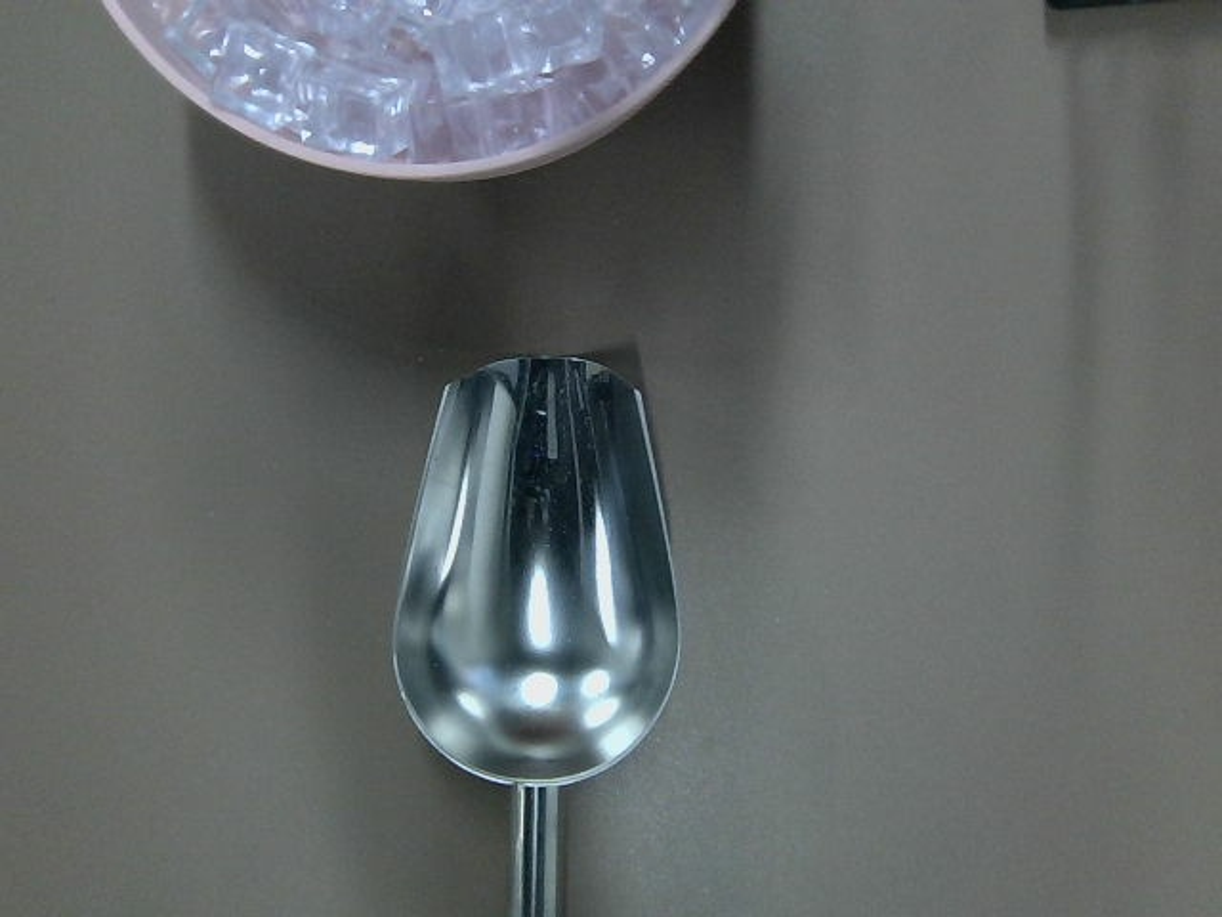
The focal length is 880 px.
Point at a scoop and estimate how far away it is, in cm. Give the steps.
Location: (537, 621)
Edges: (394, 637), (678, 637)
Apparent span = 678 - 394 = 284 px
Actual span: about 9.7 cm
Depth = focal length * actual span / apparent span = 880 * 9.7 / 284 = 30.1 cm
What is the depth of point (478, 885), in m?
0.339
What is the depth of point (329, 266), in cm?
32.6
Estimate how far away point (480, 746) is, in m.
0.293
